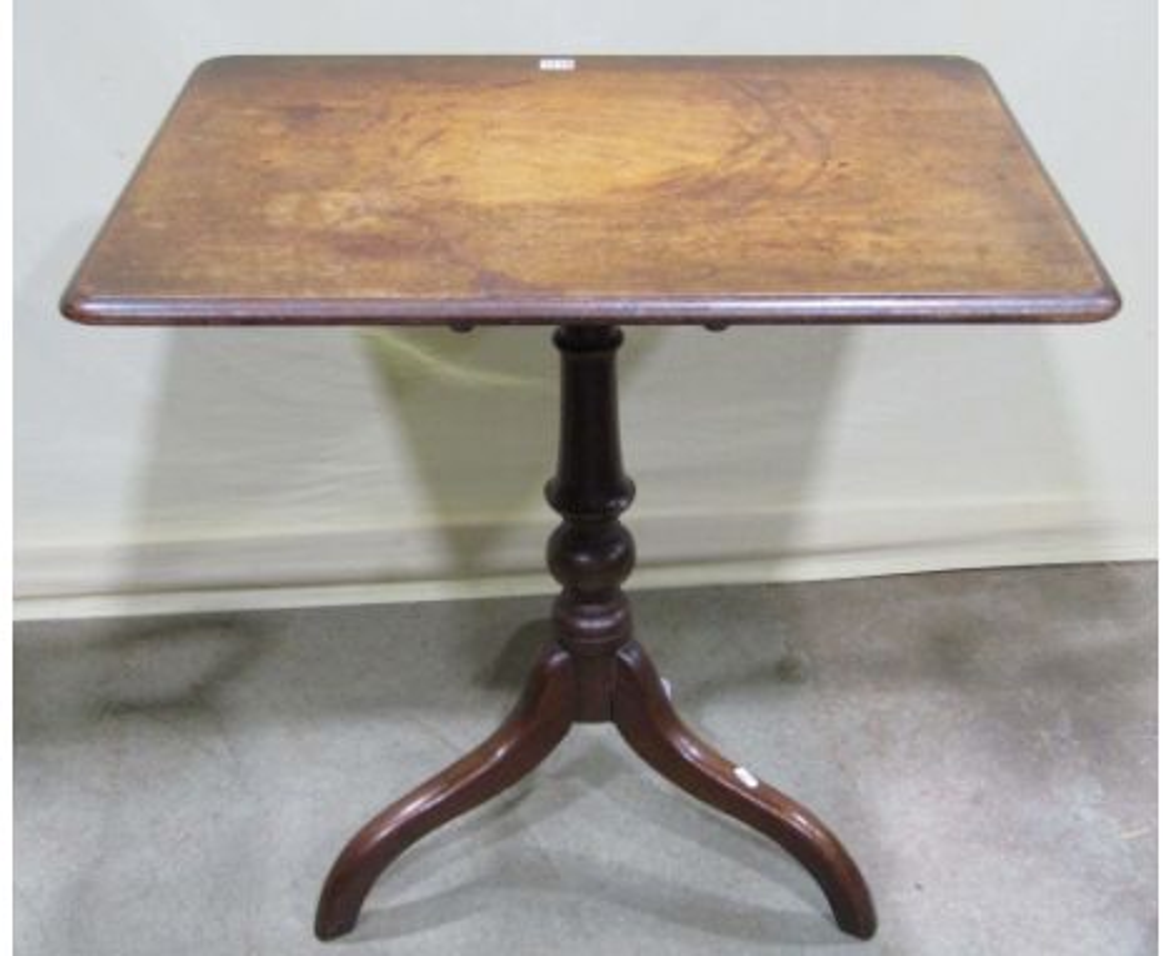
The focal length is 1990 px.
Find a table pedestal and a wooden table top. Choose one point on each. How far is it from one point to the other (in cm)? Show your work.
Table pedestal: at (591, 676), depth ≈ 179.6 cm
Wooden table top: at (589, 193), depth ≈ 146.9 cm
Difference in the image plane ≈ 38.9 cm
Depth difference = 179.6 - 146.9 = 32.7 cm
Straight-line distance = √(difference in the image plane² + depth difference²) = √(38.9² + 32.7²) = 50.8 cm
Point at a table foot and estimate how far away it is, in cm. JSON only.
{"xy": [451, 792], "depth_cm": 182.5}
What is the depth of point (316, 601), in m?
2.223
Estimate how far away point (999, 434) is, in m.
2.182
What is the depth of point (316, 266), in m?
1.385
